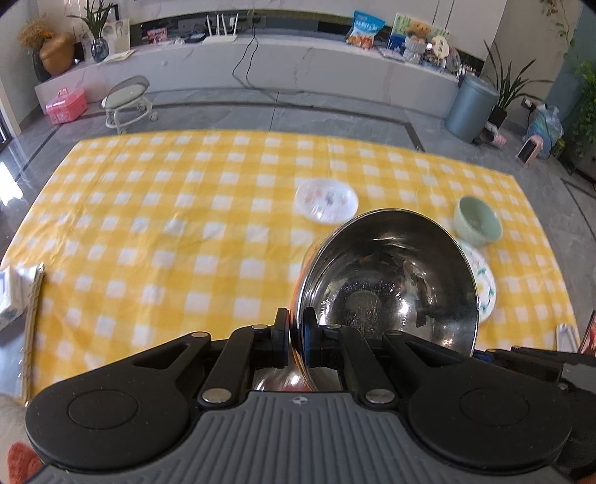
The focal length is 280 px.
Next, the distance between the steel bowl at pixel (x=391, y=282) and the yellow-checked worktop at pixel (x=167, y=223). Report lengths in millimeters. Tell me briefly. 332 millimeters
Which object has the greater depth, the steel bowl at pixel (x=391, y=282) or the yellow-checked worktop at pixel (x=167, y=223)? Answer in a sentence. The yellow-checked worktop is deeper.
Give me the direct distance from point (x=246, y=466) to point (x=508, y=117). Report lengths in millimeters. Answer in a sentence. The distance is about 2619 millimeters.
